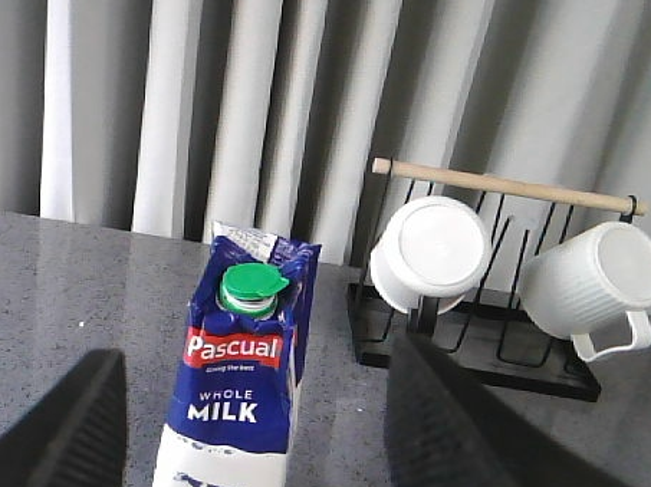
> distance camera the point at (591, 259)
About 0.596 meters
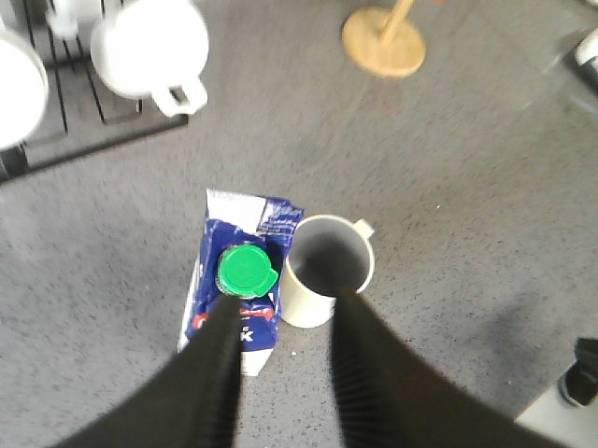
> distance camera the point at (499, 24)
About 0.818 meters
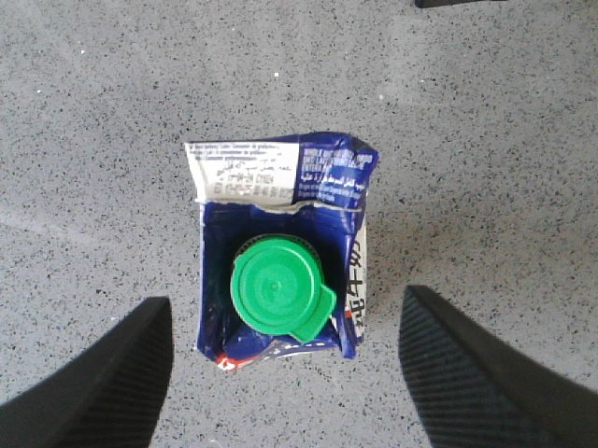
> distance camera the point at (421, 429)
About 0.317 meters
